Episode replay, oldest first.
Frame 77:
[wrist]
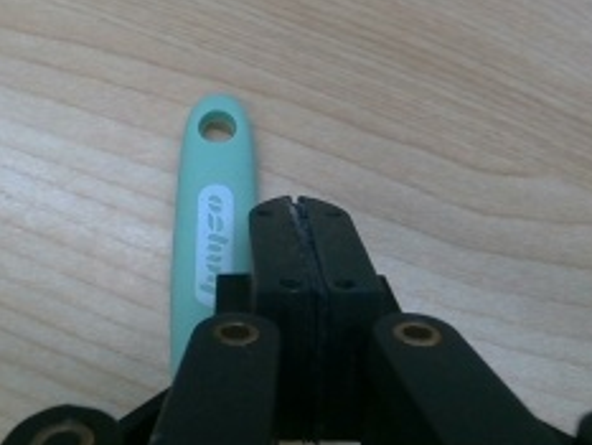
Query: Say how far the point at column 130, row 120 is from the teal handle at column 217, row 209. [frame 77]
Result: 32 mm
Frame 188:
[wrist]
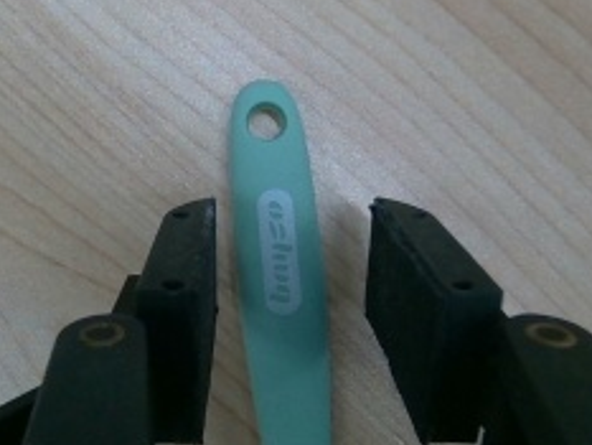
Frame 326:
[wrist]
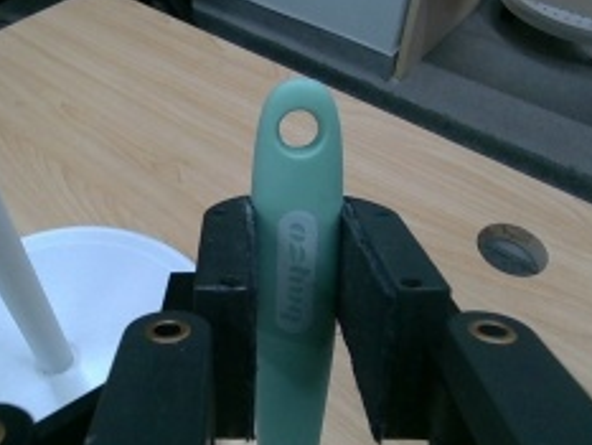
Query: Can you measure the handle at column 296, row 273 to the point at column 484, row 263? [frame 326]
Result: 329 mm
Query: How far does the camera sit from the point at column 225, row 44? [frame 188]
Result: 116 mm
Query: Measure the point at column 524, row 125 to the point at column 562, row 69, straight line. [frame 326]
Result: 347 mm
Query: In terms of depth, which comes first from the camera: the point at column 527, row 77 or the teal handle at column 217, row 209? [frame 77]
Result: The teal handle at column 217, row 209
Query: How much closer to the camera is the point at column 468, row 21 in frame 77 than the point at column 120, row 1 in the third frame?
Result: 489 mm
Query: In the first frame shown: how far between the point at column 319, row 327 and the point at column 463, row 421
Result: 25 mm
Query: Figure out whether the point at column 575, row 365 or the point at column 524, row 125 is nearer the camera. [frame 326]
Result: The point at column 575, row 365
